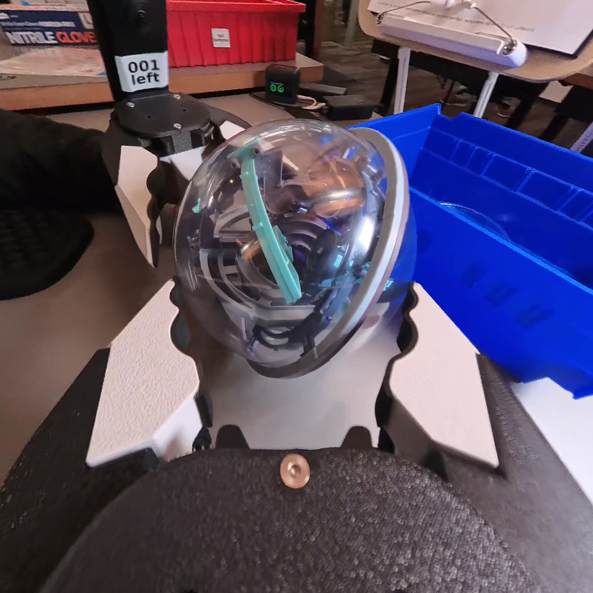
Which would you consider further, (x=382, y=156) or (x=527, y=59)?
(x=527, y=59)

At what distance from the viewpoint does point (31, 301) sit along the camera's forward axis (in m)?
0.235

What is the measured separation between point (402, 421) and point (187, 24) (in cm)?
82.8

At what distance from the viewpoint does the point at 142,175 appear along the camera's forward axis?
0.181 m

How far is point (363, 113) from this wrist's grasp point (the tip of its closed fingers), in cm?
57.8

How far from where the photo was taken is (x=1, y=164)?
0.261 m

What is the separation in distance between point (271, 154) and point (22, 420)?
0.247m

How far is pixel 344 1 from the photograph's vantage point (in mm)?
4280

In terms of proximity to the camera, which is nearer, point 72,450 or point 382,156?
point 72,450

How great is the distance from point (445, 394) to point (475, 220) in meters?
0.370

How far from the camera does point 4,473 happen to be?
0.159 m

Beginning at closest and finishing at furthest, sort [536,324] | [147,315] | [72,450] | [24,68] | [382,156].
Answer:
[72,450] < [147,315] < [382,156] < [536,324] < [24,68]

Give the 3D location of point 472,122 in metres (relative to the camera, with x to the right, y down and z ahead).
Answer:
(0.218, -0.216, 0.308)

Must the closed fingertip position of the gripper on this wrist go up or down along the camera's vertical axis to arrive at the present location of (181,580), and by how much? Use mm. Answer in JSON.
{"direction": "down", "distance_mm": 57}

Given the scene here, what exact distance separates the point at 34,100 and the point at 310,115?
0.530 m

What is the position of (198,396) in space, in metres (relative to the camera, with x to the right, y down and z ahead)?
(-0.027, 0.028, 0.068)

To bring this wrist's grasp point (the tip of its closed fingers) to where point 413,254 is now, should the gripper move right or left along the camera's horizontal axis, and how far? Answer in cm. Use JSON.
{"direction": "right", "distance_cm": 6.1}

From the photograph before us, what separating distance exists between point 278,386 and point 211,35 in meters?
0.788

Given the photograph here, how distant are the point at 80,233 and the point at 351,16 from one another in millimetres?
6481

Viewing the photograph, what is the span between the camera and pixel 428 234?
20.6cm

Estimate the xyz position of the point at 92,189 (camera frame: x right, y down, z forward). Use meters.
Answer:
(-0.239, -0.126, 0.292)

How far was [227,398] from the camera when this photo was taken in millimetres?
193

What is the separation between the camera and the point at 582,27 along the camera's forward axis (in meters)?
0.237

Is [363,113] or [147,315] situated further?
[363,113]

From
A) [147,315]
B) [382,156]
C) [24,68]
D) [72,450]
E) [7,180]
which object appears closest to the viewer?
[72,450]

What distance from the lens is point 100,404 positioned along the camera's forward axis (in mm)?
66

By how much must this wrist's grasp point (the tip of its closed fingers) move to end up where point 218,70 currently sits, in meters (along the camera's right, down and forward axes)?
(-0.184, -0.519, 0.435)
